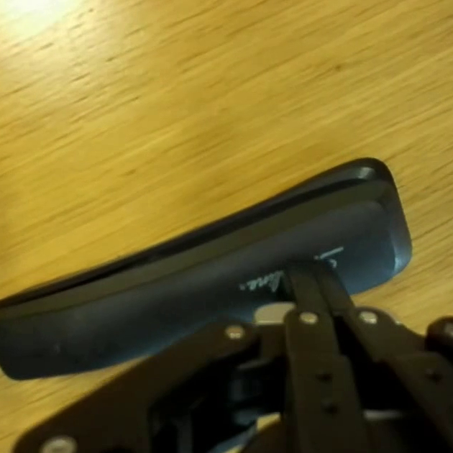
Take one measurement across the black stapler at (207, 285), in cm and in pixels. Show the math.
Real size ~ 15.4 cm
Opposite edges: (1, 367), (402, 208)
Size in the image = sqrt((402 - 1)**2 + (367 - 208)**2) = 431 px
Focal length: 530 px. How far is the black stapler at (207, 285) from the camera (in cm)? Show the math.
Depth = focal length * real size / size in the image = 530 * 15.4 / 431 = 18.9 cm
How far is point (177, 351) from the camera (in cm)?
11.3
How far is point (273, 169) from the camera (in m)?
0.218
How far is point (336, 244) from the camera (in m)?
0.174
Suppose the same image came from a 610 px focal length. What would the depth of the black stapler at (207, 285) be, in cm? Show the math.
Depth = focal length * real size / size in the image = 610 * 15.4 / 431 = 21.8 cm
